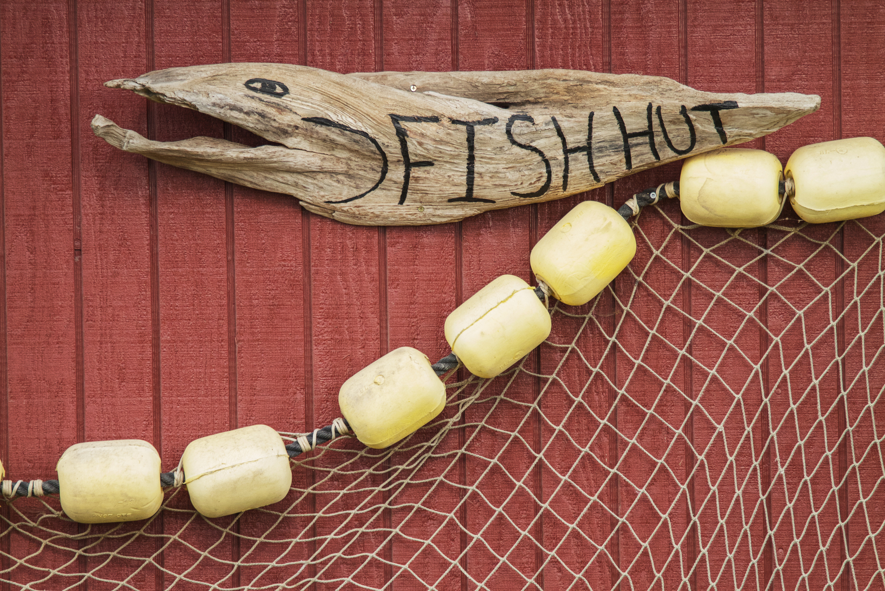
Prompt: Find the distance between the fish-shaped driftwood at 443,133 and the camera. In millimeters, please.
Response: 1213 millimeters.

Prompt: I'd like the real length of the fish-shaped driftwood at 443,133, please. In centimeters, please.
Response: 96.8 centimeters.

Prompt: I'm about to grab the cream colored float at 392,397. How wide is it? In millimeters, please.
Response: 105 millimeters.

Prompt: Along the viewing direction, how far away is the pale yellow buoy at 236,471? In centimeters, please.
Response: 117.1 centimeters.

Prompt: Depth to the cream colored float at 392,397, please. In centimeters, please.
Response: 118.0 centimeters.

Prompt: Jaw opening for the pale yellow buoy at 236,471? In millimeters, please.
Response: 105 millimeters.

